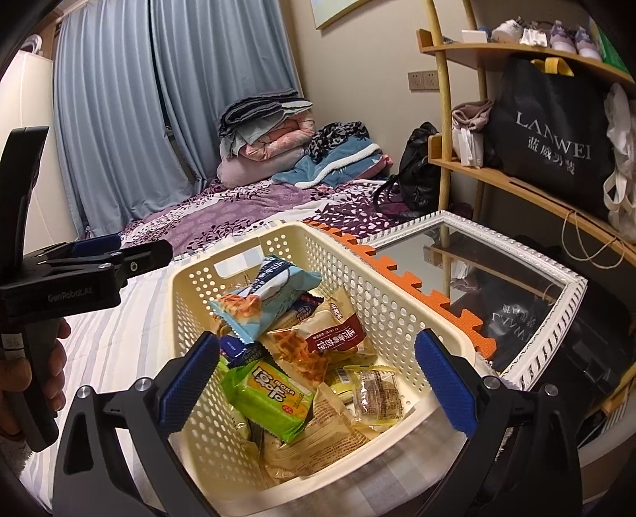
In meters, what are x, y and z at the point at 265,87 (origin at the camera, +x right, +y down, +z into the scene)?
(-0.386, -1.290, 1.443)

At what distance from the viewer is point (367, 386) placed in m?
0.192

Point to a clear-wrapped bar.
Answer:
[378,391]

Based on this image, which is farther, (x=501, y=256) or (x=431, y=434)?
(x=501, y=256)

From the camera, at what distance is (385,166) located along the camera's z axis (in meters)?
1.138

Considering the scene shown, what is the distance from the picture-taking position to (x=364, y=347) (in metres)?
0.230

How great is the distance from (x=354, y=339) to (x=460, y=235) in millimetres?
381

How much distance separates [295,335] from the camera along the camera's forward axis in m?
0.214

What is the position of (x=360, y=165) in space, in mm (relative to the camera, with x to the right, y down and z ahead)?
(213, -475, 1127)

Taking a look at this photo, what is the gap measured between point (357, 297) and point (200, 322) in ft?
0.696

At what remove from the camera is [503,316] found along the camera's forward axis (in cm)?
26.4

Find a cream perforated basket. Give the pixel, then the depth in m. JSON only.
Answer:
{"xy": [359, 274], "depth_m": 0.226}

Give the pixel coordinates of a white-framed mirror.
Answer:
(564, 286)

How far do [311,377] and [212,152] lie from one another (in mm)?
1701

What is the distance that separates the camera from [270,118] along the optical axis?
3.858 ft

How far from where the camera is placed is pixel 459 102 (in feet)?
2.052

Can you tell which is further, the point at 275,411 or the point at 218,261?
the point at 218,261

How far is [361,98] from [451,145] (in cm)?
82.5

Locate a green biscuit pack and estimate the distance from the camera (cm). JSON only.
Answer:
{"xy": [270, 400], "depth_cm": 15.7}

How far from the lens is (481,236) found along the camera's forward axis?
0.433m

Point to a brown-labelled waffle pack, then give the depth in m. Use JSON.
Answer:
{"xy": [332, 338], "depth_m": 0.216}

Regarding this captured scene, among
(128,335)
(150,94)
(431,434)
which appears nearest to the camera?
(431,434)
